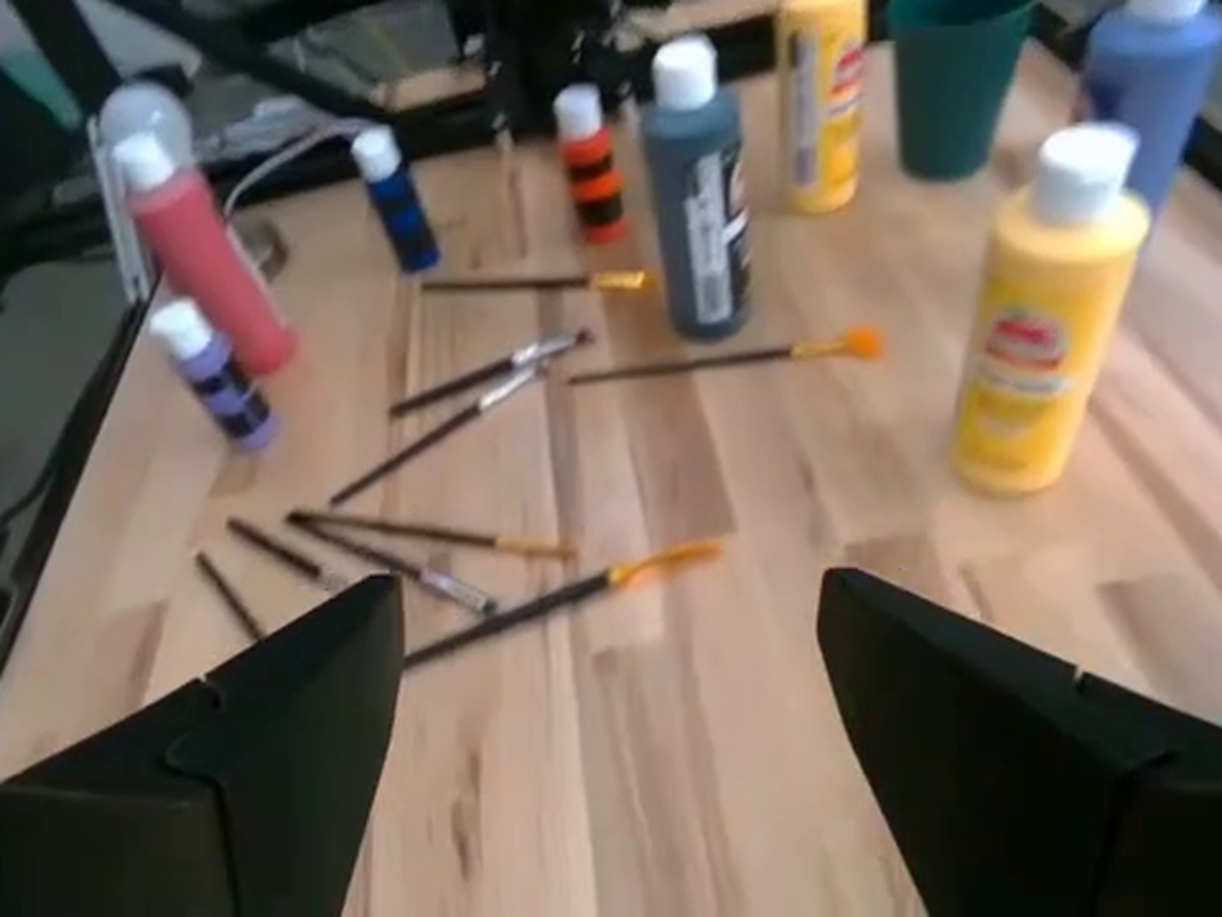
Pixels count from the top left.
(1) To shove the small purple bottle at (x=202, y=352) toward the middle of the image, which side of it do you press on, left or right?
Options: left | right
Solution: left
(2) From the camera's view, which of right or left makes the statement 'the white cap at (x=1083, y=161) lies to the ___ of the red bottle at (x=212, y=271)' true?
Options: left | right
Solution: right
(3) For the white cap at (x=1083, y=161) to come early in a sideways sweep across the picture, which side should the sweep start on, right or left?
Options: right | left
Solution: right
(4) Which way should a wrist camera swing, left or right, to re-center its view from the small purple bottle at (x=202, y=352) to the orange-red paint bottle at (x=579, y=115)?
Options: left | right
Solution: right
